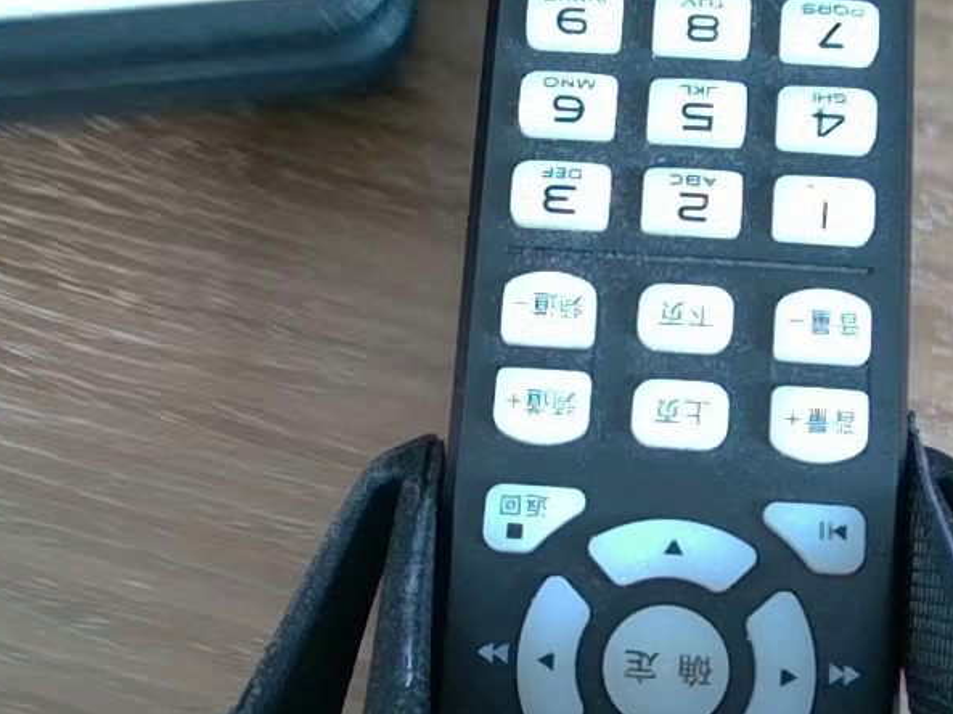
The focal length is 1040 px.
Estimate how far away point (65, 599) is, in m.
0.16
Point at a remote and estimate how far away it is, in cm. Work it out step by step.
Position in the image: (687, 317)
Edges: (443, 490), (899, 502)
Size in the image = √((899 - 443)² + (502 - 490)²) = 456 px
Actual size ≈ 4.2 cm
Depth = focal length · actual size / size in the image = 1040 · 4.2 / 456 = 9.6 cm
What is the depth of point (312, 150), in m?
0.16
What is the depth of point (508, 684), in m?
0.09
